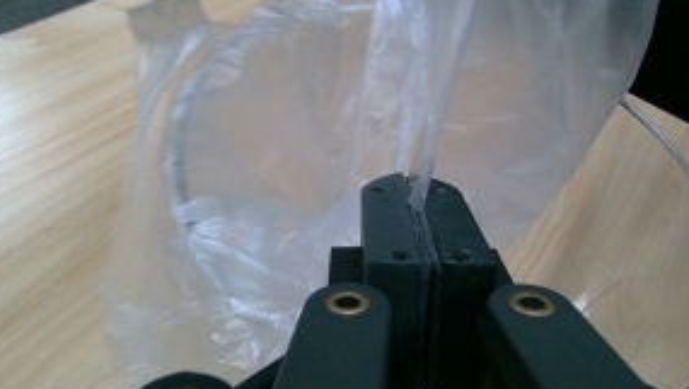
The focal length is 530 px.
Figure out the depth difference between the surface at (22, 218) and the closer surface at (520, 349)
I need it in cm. 23.0 centimetres
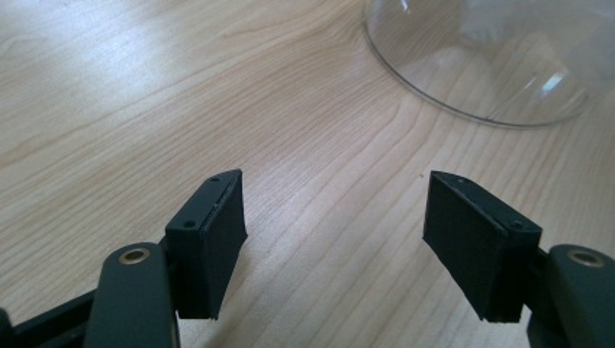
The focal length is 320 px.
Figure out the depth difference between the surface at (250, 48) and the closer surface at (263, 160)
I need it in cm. 3.4 centimetres
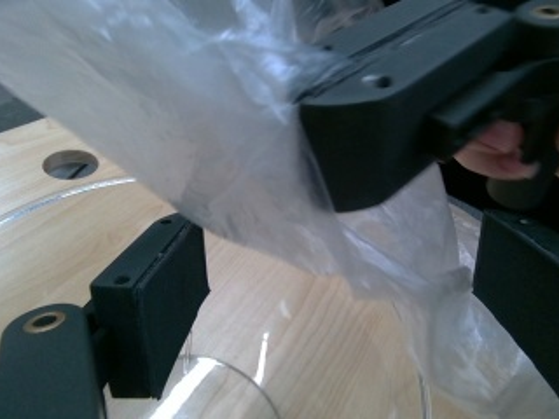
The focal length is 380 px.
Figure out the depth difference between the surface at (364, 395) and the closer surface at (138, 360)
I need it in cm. 19.9 centimetres
